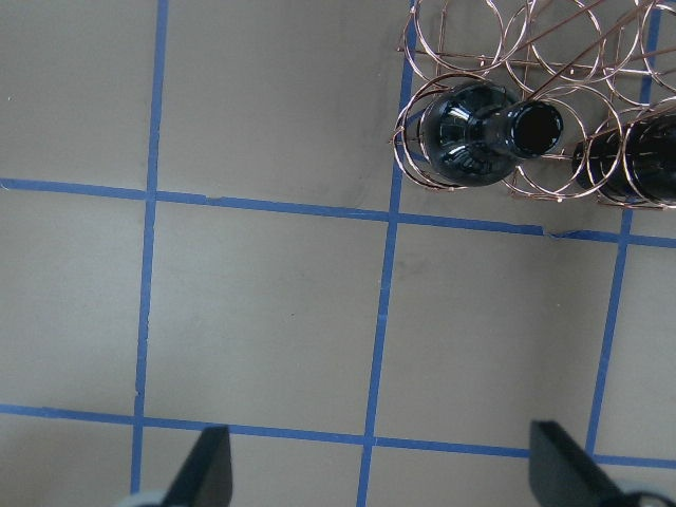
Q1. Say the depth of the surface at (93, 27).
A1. about 0.474 m

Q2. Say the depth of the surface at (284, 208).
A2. about 0.495 m

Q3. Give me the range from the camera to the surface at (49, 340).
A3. about 0.509 m

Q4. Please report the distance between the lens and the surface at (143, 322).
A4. about 0.508 m

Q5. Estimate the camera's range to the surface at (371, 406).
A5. about 0.520 m

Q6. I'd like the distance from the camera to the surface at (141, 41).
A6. about 0.475 m

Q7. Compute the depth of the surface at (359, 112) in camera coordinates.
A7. about 0.484 m

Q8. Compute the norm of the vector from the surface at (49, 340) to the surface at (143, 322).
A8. about 0.101 m

